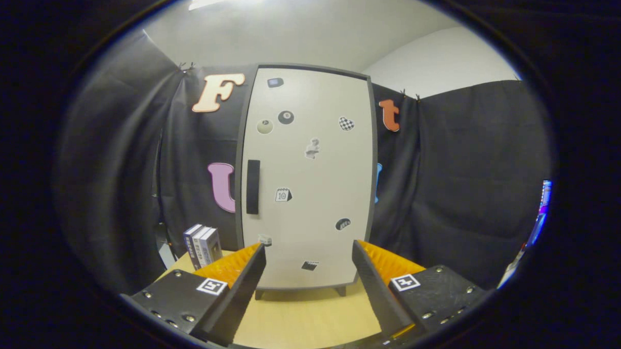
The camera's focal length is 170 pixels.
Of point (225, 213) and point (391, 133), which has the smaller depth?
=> point (225, 213)
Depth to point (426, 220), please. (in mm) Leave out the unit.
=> 892
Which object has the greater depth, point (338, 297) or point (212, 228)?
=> point (212, 228)
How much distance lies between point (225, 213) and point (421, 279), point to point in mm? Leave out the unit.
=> 879
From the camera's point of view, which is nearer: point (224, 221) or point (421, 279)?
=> point (421, 279)
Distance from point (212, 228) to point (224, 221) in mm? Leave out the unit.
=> 128
